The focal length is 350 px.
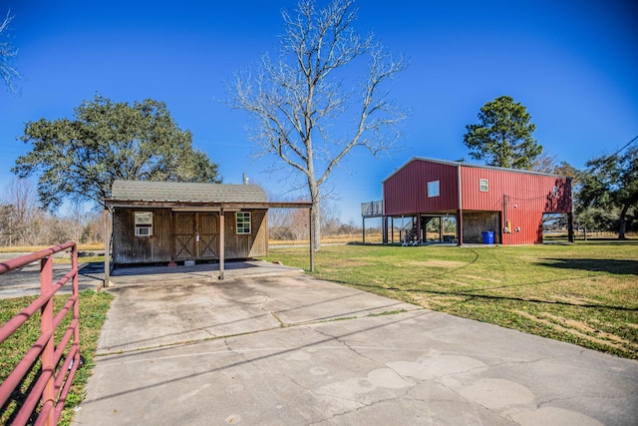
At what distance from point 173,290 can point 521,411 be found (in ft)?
24.9

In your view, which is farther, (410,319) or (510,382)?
(410,319)

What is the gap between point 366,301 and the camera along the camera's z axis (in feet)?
22.1

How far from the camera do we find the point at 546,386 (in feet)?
10.1

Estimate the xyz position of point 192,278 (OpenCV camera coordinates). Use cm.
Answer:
(-361, 188, 997)

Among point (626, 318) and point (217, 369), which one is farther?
point (626, 318)

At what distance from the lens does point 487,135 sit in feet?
121

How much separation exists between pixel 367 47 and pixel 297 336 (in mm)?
21766

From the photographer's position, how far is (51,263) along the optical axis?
2.30m

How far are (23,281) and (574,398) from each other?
496 inches

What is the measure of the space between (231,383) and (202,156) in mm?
29452

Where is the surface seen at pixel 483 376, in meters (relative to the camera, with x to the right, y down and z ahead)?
(1.57, 1.55, 3.31)

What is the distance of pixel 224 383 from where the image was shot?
3.25 m

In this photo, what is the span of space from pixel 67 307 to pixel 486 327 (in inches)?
195

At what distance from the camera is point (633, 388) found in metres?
2.97

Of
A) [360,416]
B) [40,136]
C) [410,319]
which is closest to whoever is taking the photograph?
[360,416]

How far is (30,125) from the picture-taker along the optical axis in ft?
69.9

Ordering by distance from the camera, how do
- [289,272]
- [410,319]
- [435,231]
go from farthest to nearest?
[435,231], [289,272], [410,319]

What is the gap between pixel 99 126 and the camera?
22.8 metres

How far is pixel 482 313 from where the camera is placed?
222 inches

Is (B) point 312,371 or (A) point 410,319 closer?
(B) point 312,371

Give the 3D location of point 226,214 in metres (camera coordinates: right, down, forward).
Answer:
(-3.97, 0.09, 15.00)

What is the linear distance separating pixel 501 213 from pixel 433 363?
78.1 feet
